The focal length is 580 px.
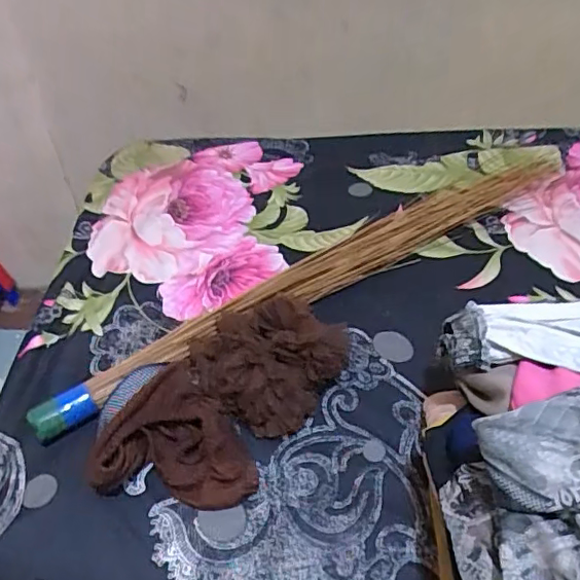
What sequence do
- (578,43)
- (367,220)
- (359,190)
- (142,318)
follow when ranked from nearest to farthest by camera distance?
1. (142,318)
2. (367,220)
3. (359,190)
4. (578,43)

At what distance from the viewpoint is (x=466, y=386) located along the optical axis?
18.50 inches

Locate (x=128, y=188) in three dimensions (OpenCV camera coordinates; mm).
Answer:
(-251, -157, 896)

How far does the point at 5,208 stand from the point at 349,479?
1.196 m

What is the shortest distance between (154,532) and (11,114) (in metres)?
1.004

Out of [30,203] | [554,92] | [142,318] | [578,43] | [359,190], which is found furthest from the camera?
[30,203]

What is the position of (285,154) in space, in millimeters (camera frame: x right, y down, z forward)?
(-8, -222, 947)

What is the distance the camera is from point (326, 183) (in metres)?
0.901

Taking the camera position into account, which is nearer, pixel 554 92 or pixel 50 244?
pixel 554 92

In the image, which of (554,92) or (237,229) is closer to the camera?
(237,229)

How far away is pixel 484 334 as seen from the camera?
448 millimetres

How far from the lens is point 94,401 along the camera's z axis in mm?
594

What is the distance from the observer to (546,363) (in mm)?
418

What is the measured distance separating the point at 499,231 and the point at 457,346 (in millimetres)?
390

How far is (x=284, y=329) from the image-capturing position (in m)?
0.595

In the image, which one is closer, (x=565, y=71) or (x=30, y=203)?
(x=565, y=71)

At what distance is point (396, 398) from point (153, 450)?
0.829 feet

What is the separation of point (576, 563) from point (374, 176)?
668 mm

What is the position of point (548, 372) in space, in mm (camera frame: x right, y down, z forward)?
(185, 59, 413)

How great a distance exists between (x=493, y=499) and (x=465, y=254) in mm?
448

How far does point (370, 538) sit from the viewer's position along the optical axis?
0.505 meters

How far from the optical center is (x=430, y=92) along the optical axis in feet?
3.793

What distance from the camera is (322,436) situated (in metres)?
0.581
